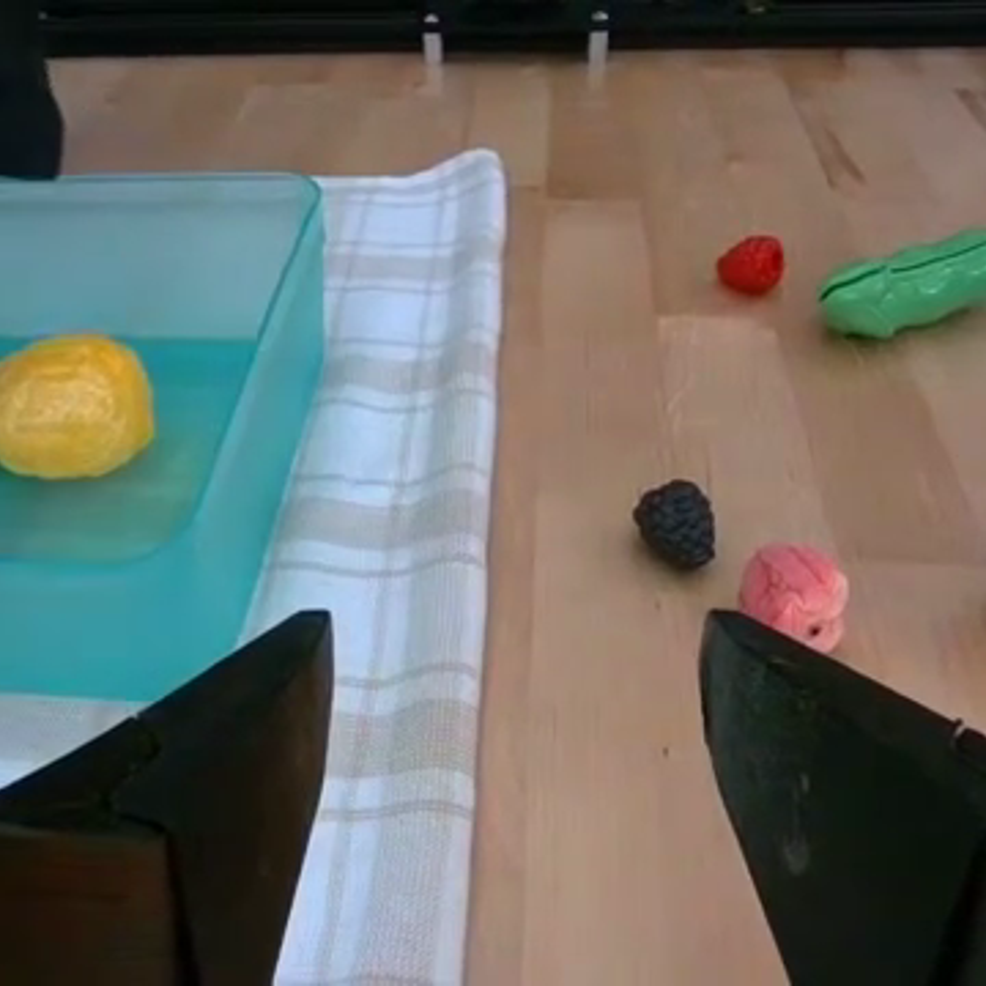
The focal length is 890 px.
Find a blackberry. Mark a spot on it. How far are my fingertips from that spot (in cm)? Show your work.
Where the fingertips would meet: pixel (523, 657), depth ≈ 11.0 cm
Blackberry: pixel (672, 521), depth ≈ 26.3 cm
Forward = object depth - fingertip depth = 26.3 - 11.0 = 15.3 cm
Right of the fingertips ≈ 5.8 cm
Down from the fingertips ≈ -1.3 cm
Distance = √(forward² + right² + down²) = √(15.3² + 5.8² + (-1.3)²) = 16.4 cm
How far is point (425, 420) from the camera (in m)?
0.316
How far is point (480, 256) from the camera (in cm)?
38.3
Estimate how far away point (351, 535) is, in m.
0.280
